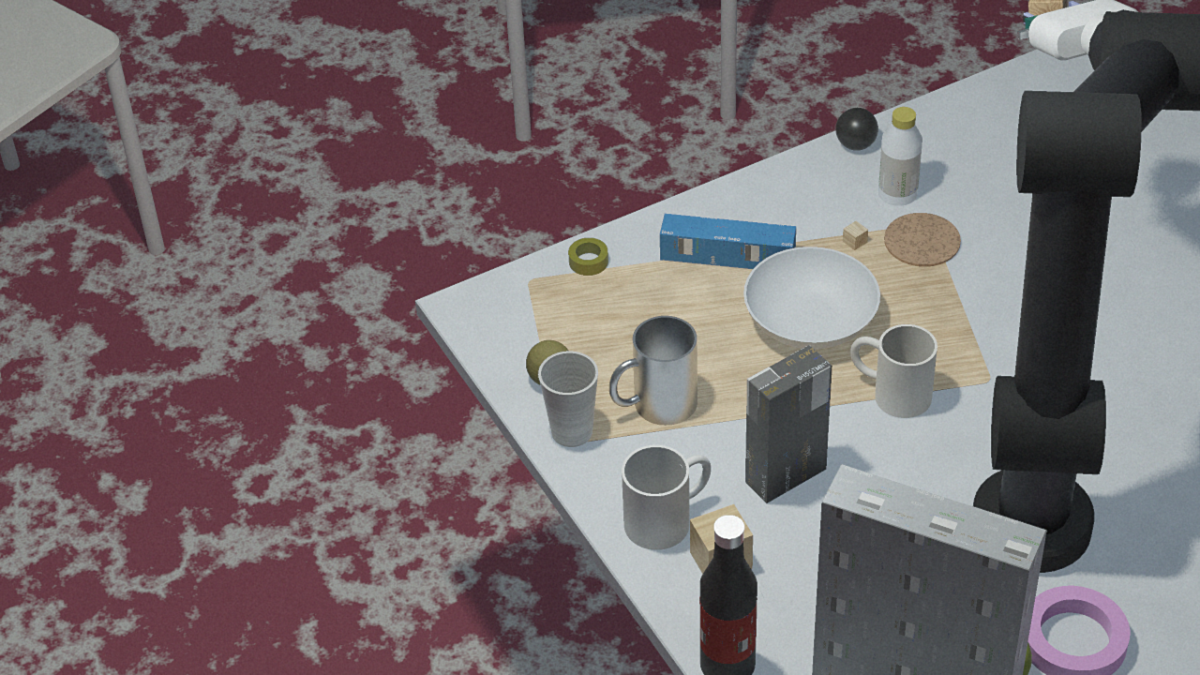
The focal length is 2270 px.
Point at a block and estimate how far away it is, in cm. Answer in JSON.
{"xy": [855, 235], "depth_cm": 287.9}
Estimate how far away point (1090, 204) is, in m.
2.271
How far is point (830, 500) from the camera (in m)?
2.201
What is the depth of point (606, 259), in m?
2.876
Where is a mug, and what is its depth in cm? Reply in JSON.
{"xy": [661, 371], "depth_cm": 262.9}
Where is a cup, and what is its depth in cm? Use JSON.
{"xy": [569, 396], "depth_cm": 259.7}
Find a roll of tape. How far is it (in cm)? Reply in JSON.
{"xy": [1090, 608], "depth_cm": 246.8}
